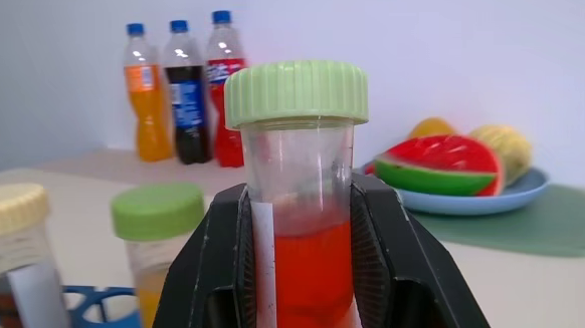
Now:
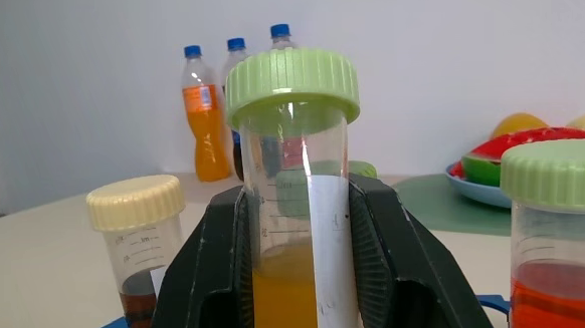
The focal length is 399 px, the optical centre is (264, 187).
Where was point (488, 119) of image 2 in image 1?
[407, 121]
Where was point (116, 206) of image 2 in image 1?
out of view
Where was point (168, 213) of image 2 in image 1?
[27, 222]
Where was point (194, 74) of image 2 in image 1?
[136, 53]
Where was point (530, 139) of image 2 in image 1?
[434, 145]
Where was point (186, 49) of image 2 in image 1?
[128, 27]
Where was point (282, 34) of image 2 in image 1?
[224, 21]
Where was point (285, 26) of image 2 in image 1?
[228, 13]
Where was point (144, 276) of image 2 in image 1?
[7, 275]
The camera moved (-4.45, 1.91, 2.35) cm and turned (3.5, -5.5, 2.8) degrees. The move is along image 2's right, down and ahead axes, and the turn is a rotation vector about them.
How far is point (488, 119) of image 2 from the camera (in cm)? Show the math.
In image 1: (407, 121)
Lens distortion: small
With the camera's turn undone = (407, 121) rotated by (-3.5, 5.5, -2.8) degrees = (447, 136)
Shift in x = 447 − 488 = -41 px
Pixels from centre = 447 − 264 = 183 px
Depth = (focal length × move right − pixels from centre × move ahead) / shift = (399 × (-4.45) − 183 × 2.35) / (-41) = (-1775.55 − 430.05) / (-41) = -2205.6 / (-41) = 53.8 cm
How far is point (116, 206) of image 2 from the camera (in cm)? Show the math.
In image 1: out of view, so can't triangulate
Depth ≈ 13.8 cm
